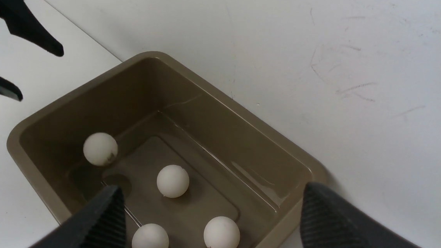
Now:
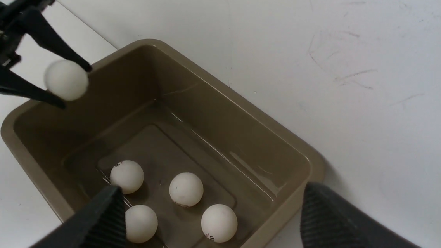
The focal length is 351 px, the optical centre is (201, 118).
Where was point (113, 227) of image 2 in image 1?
on the gripper
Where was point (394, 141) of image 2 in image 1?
[396, 153]
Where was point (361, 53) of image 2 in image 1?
[362, 66]
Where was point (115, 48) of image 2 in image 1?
[119, 60]
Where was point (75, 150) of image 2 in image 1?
[79, 162]
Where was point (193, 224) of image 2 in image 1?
[197, 236]
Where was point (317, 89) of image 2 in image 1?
[319, 101]
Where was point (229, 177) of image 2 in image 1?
[232, 188]
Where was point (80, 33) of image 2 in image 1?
[84, 46]
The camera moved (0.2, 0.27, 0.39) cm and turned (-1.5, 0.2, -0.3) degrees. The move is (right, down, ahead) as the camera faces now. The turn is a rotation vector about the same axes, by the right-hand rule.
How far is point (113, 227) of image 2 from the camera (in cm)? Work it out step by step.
Match in image 1: it moves with the camera, so can't triangulate
Depth ≈ 10.4 cm
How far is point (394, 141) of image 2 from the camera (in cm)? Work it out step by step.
Match in image 1: (396, 153)
Lens distortion: small
With the camera's turn undone = (396, 153) rotated by (1.5, -0.2, 0.3) degrees = (394, 145)
Disparity in y = 145 - 141 = 4 px, too small to triangulate
Depth ≈ 29.1 cm
